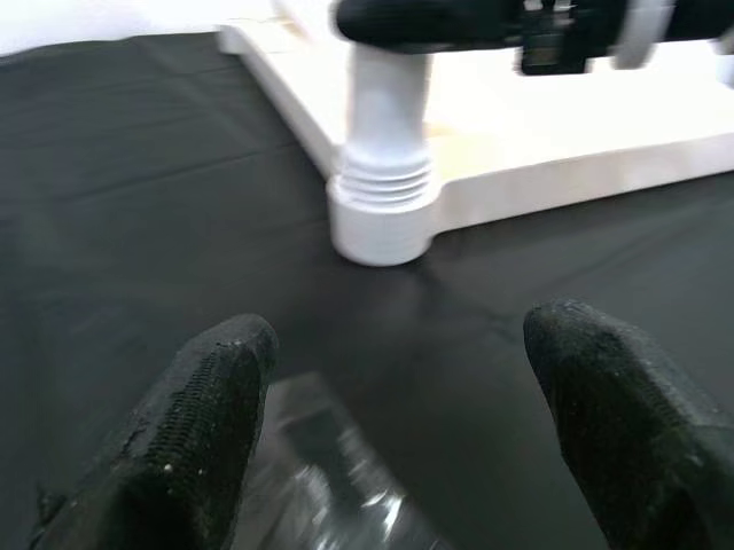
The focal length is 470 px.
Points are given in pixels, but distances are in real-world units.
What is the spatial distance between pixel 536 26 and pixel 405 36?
0.141ft

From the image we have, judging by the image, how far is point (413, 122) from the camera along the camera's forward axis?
20.5cm

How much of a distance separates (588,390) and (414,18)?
5.20 inches

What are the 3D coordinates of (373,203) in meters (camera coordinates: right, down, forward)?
(0.002, -0.034, 0.222)

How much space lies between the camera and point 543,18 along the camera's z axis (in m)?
0.143

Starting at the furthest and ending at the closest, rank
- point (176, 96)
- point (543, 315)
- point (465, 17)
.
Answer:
point (176, 96) > point (465, 17) > point (543, 315)

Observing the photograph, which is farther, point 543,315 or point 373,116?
point 373,116

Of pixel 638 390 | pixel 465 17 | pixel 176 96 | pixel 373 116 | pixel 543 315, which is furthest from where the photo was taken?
pixel 176 96

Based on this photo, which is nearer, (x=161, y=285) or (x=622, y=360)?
(x=622, y=360)

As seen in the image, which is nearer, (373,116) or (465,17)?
(465,17)

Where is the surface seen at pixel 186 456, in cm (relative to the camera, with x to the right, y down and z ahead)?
(-2.4, 2.4, 6.1)

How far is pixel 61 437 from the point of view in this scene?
17.5 centimetres

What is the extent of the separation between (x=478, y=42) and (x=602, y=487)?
0.136m

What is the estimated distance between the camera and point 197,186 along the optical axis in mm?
310

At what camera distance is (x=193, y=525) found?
6.1cm

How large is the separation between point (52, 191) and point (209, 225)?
109mm

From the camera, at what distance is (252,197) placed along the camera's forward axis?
0.986ft

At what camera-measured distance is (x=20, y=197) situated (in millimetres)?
288

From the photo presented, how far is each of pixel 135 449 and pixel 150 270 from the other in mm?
206

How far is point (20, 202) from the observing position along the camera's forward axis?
0.933 feet

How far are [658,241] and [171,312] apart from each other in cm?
28.2

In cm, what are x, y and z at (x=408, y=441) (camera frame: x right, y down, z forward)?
(1.5, 6.3, 17.8)

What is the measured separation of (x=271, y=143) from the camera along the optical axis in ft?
1.152
